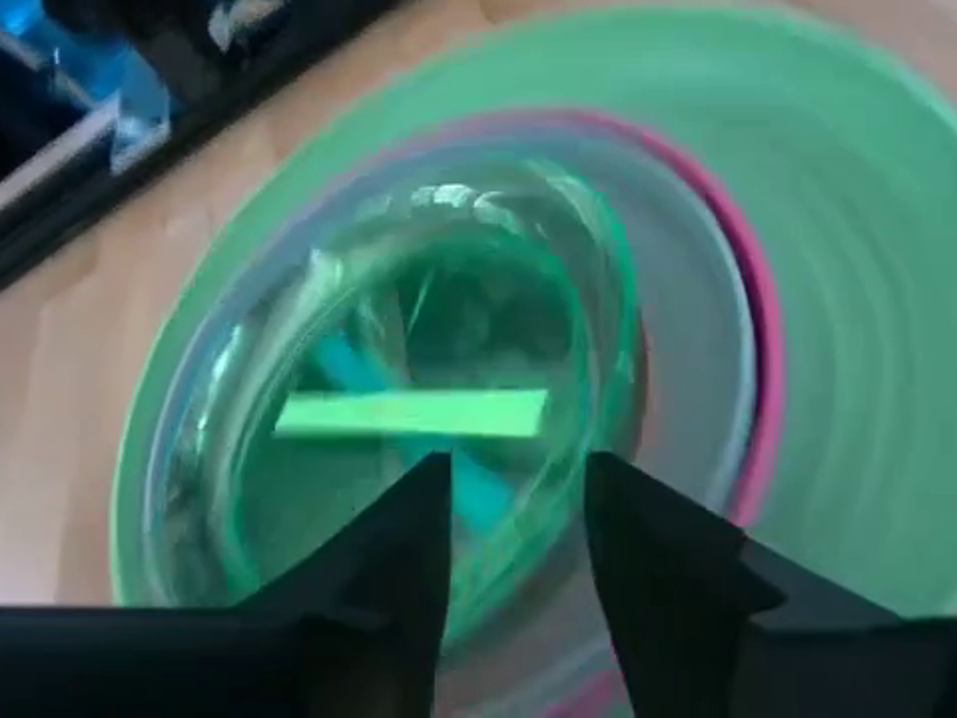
Is the large green plate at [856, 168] left or right of the gripper, and by how much, in millimeters? Reply in plain English.
I'd say 97 millimetres to the right.
How far into the scene is the large green plate, counting from the camera, in millimeters? Reply in plain English.
Its depth is about 172 millimetres.
